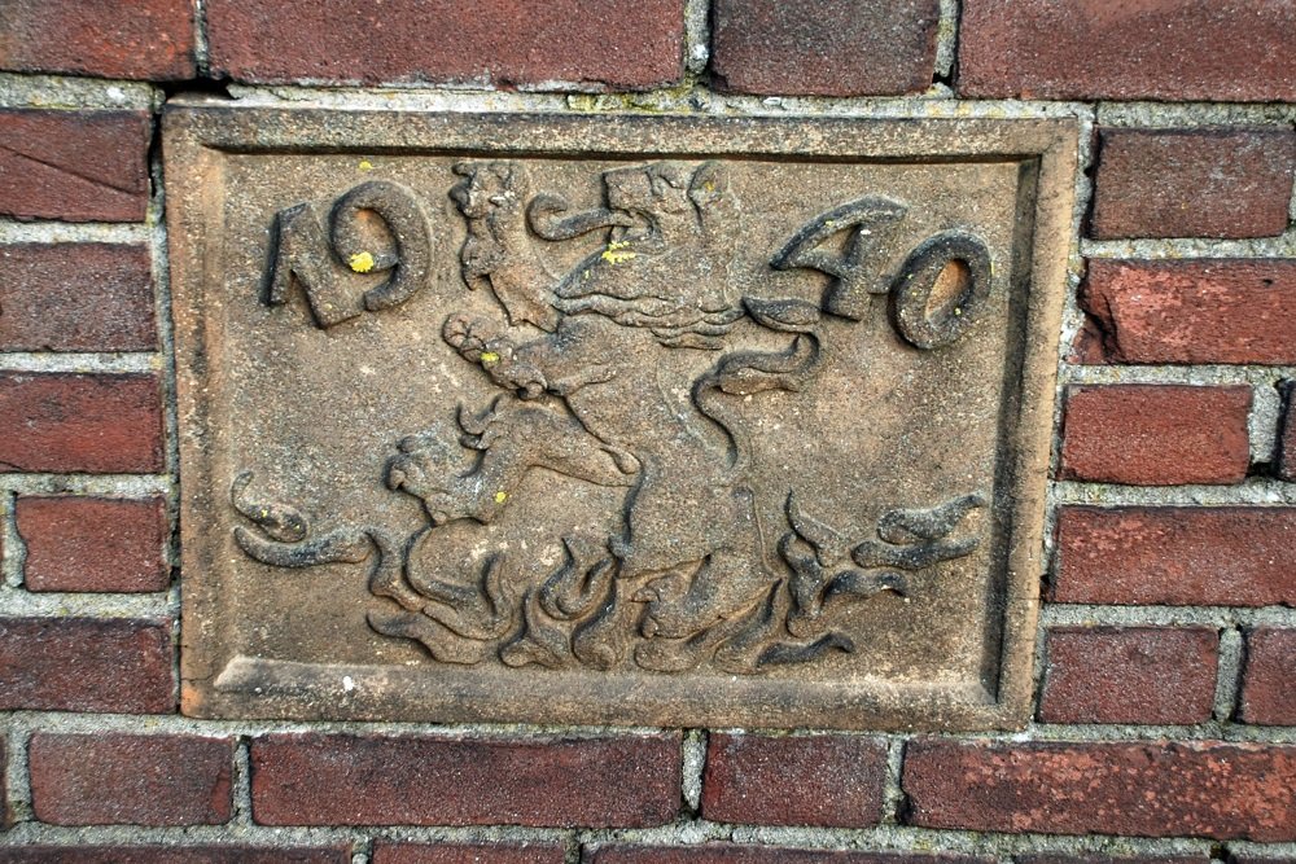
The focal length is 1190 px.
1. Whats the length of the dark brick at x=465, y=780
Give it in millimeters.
219
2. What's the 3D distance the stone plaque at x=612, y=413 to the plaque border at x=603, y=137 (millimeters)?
130
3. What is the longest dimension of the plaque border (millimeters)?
415
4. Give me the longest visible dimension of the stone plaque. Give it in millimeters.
420
